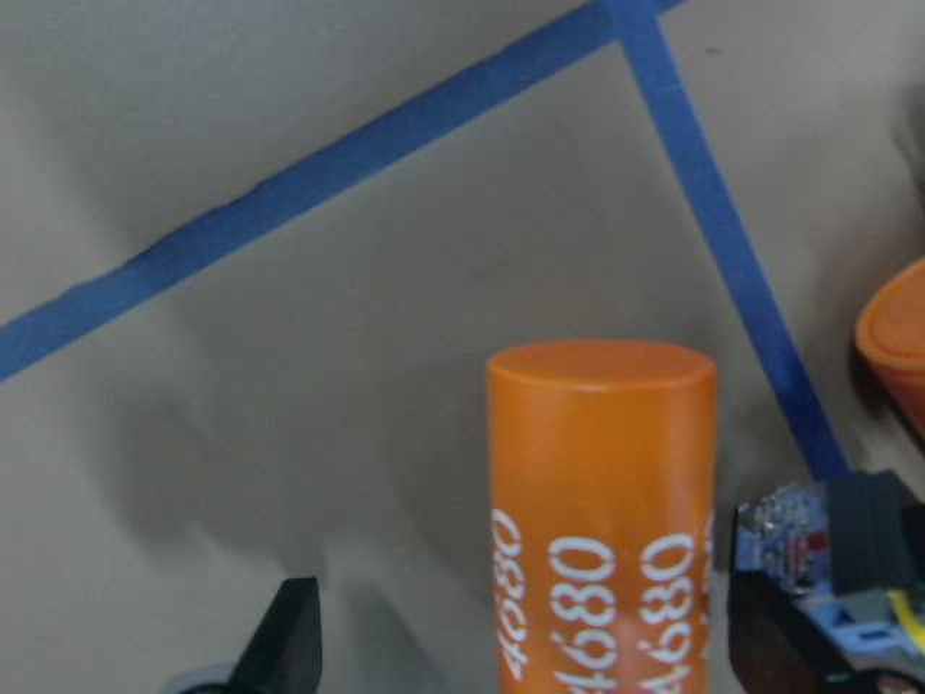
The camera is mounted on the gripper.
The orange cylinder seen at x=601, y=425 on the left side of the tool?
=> no
